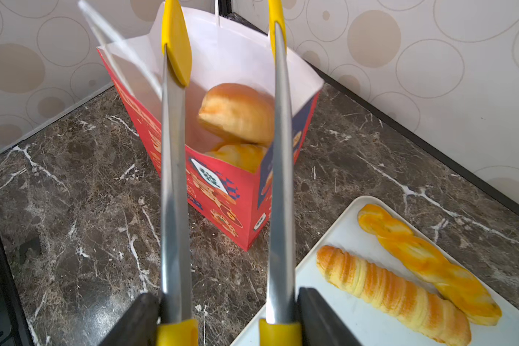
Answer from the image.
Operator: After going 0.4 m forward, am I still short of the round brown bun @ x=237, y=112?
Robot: No.
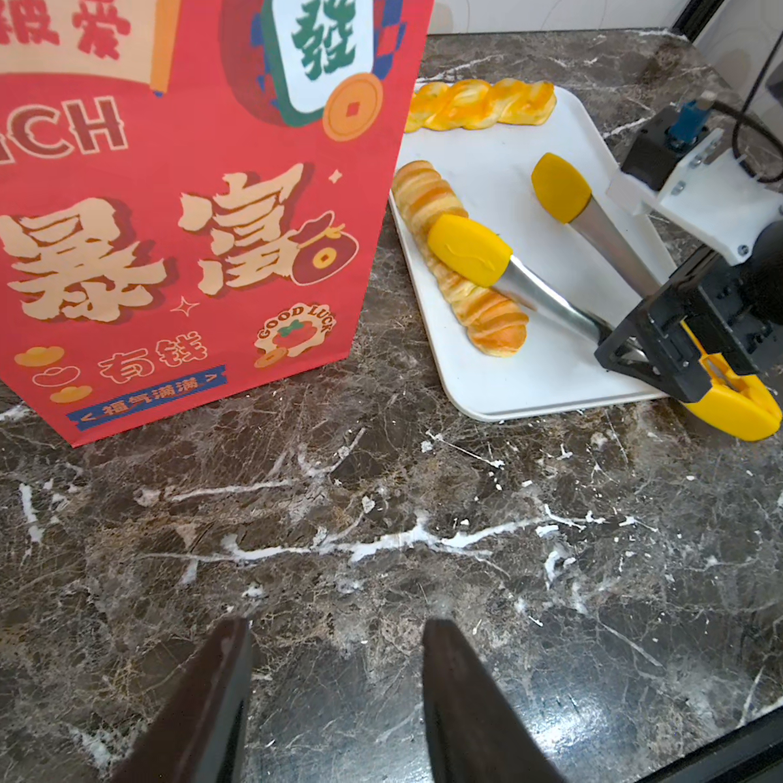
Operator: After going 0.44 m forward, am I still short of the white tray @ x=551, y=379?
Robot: No.
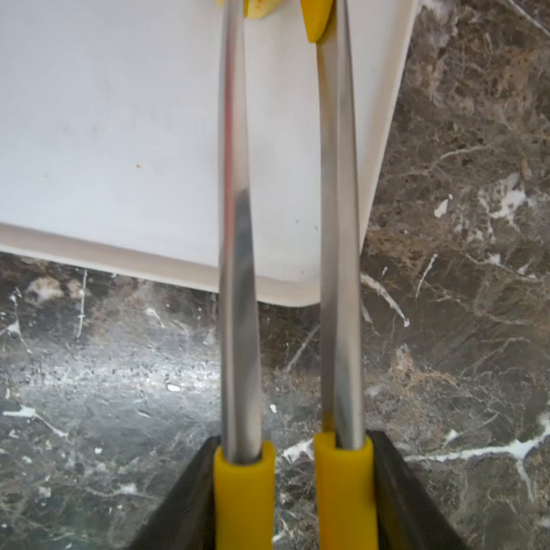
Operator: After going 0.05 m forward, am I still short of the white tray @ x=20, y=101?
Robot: Yes.
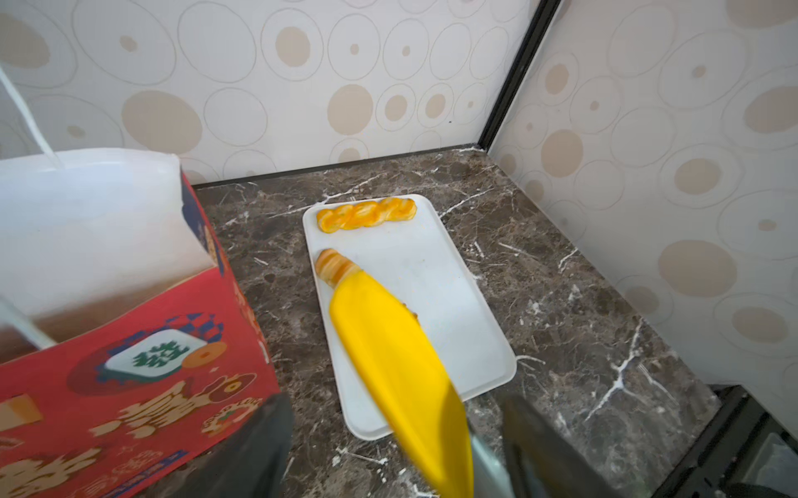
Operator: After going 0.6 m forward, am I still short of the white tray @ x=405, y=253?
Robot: No.
